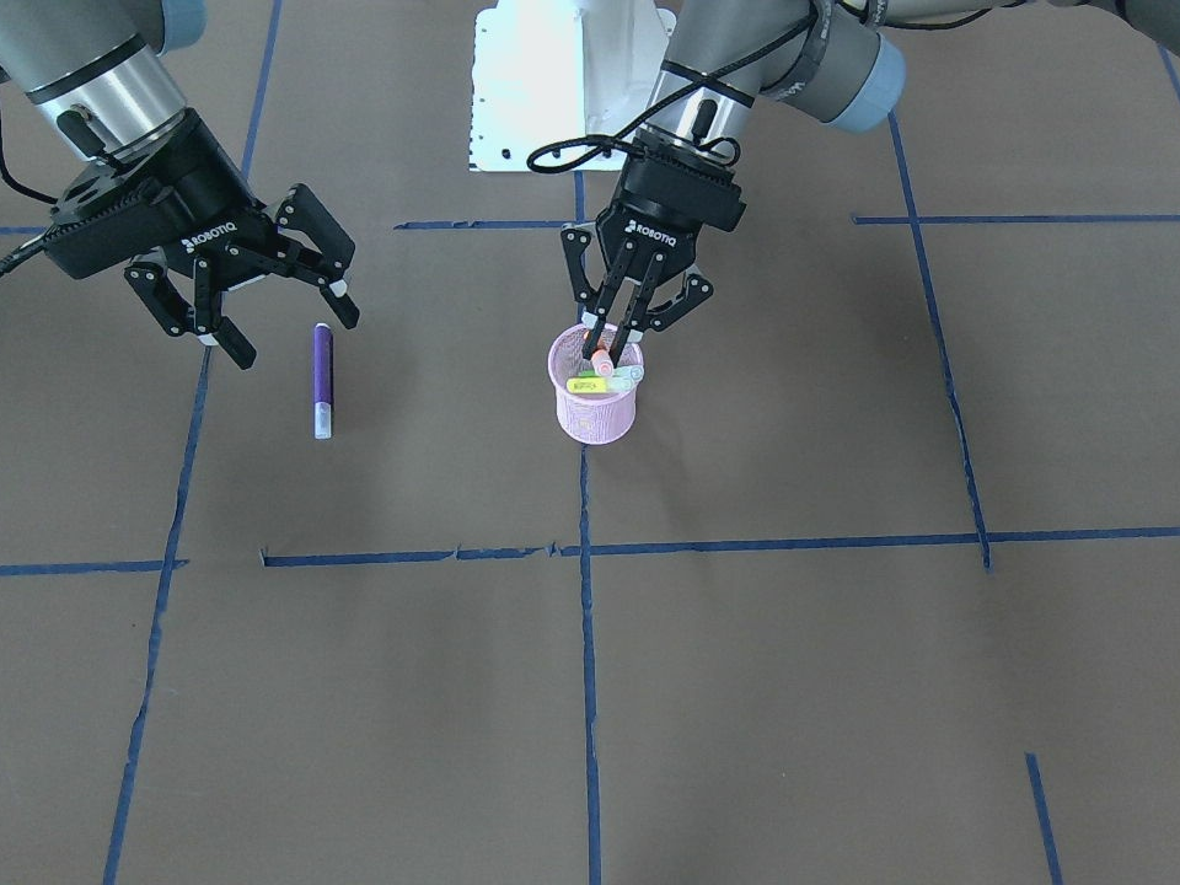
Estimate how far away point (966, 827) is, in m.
0.745
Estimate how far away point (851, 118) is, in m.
0.682
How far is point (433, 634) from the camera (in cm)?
79.3
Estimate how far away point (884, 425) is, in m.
0.908
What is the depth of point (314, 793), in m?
0.737
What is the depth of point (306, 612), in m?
0.801
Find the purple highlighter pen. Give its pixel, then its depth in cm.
(323, 364), 89.5 cm
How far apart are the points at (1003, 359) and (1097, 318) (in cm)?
12.9
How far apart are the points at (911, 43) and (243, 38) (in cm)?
87.3
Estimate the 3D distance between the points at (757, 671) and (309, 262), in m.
0.520
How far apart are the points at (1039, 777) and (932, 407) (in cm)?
37.7
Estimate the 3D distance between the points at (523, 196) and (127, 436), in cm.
50.1
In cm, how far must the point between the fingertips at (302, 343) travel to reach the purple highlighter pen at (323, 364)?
26.1
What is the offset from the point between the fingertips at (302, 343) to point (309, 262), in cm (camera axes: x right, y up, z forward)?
1.8, 5.4, -3.4
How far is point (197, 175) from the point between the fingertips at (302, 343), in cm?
14.6
